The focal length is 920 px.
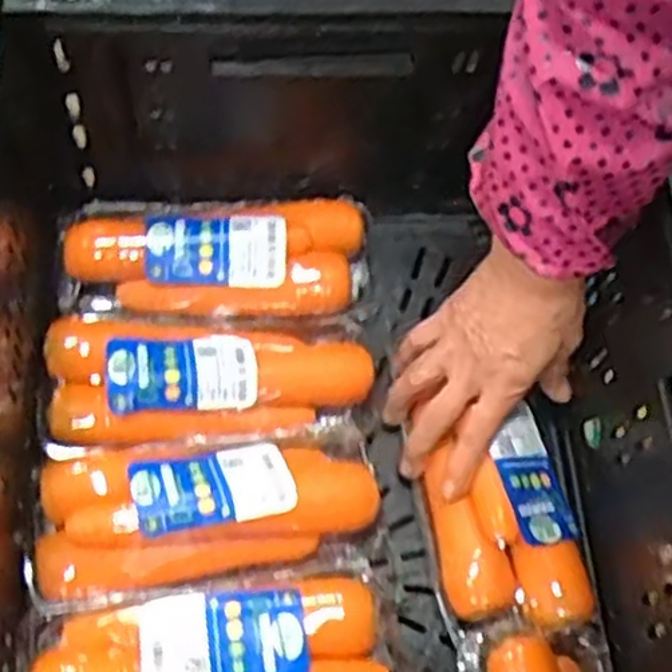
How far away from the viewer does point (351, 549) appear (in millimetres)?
618

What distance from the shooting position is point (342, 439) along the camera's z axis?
640mm

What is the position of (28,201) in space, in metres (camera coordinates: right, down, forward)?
(-0.226, -0.099, 0.660)

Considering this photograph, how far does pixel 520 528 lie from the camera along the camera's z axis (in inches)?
23.18

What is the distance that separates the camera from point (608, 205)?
0.496 meters

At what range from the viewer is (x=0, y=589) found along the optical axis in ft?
1.871

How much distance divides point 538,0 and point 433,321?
0.755 ft

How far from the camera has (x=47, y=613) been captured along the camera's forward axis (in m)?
0.564

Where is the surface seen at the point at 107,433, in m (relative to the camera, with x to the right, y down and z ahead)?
(-0.155, 0.066, 0.612)

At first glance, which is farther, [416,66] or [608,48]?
[416,66]

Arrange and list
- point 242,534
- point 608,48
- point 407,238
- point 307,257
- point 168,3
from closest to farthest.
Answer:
point 608,48, point 168,3, point 242,534, point 307,257, point 407,238

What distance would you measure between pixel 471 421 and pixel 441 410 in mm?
23

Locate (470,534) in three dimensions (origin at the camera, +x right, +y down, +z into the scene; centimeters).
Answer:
(8.6, 12.8, 59.4)

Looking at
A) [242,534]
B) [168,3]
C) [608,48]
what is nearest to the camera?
[608,48]

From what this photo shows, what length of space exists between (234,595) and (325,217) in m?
0.281

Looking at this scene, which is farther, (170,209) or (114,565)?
(170,209)

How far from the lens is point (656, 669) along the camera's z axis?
0.525 metres

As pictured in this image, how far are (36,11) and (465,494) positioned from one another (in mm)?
393

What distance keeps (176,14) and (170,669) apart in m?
0.382

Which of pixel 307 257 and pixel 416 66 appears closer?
pixel 416 66

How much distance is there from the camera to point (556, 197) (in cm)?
49.0

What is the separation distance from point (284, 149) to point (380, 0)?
0.171 m

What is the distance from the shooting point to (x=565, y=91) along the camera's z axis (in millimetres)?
446
